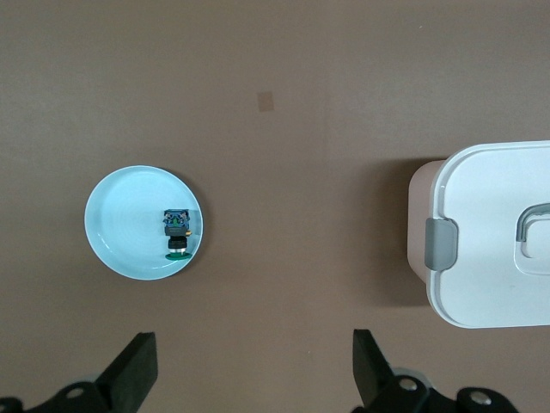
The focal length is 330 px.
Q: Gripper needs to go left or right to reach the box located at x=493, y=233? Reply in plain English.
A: Compared with the jaws, the box located at x=493, y=233 is off to the right.
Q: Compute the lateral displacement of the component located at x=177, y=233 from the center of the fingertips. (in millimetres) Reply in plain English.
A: Laterally, the component located at x=177, y=233 lies away from the gripper tips by 145 millimetres left.
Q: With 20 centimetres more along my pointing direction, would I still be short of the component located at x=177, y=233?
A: yep
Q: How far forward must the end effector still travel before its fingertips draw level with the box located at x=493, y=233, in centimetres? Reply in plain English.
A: Counting only the direction the gripper points, the box located at x=493, y=233 is ahead of the jaw tips by 24.0 centimetres.
